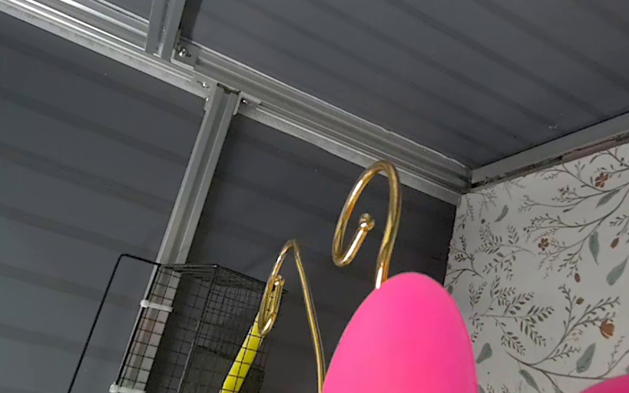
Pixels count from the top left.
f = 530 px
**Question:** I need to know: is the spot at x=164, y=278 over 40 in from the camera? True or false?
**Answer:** false

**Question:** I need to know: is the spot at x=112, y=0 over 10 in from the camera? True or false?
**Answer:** true

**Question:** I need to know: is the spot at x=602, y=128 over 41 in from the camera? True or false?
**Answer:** false

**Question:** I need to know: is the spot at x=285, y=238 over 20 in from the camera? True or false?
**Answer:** true

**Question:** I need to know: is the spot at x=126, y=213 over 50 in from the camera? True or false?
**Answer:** false

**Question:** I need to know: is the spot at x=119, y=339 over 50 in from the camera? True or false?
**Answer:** false

